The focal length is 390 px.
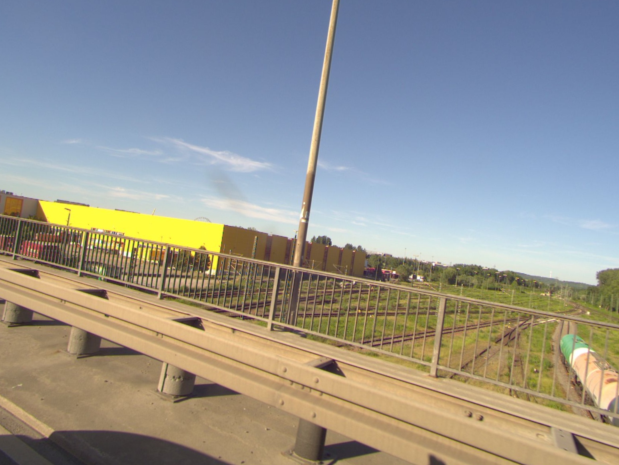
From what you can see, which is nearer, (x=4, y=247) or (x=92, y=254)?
(x=92, y=254)

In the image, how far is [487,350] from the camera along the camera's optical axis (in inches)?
2222

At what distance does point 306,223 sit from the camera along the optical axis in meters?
6.25

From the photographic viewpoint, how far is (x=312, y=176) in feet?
20.6

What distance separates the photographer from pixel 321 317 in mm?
63283

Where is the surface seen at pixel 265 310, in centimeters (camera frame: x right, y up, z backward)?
(-680, -1175, -6187)

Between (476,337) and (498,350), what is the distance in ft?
29.4

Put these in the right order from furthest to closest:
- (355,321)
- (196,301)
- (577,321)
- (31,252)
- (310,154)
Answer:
(355,321) → (196,301) → (31,252) → (310,154) → (577,321)

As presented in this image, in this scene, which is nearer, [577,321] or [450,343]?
[577,321]

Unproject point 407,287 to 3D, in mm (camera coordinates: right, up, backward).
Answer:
(1249, -677, -4997)

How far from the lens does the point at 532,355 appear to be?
57.0m

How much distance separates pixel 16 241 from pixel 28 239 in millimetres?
435

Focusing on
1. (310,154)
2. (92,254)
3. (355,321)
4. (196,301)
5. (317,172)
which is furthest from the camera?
(355,321)

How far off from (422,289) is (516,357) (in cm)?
5965

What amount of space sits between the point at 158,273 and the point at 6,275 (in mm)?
3361

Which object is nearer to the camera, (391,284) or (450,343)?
(391,284)

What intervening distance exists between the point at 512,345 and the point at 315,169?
70.0 metres

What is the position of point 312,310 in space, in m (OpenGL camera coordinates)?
(0.57, -13.48, -70.99)

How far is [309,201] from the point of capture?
245 inches

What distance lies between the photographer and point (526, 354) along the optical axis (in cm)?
5500

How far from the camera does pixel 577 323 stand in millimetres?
4052

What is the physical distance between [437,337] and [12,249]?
6009cm

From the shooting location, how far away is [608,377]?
29526 mm
